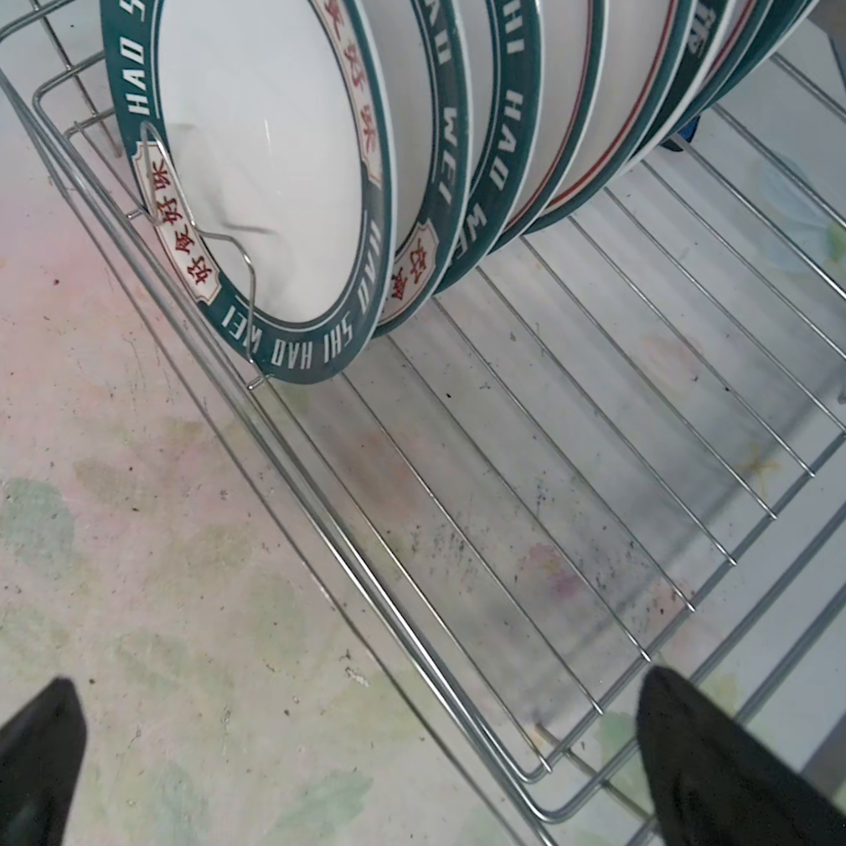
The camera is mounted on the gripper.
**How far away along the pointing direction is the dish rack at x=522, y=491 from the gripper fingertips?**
16.9 cm

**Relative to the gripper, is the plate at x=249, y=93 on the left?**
yes

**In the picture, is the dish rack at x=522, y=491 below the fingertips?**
no

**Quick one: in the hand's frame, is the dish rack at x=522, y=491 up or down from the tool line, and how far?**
8.7 cm down

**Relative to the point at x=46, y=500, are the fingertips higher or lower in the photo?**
lower

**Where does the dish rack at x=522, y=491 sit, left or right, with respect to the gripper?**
right

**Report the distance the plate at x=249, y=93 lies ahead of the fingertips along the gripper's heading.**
17.5 cm

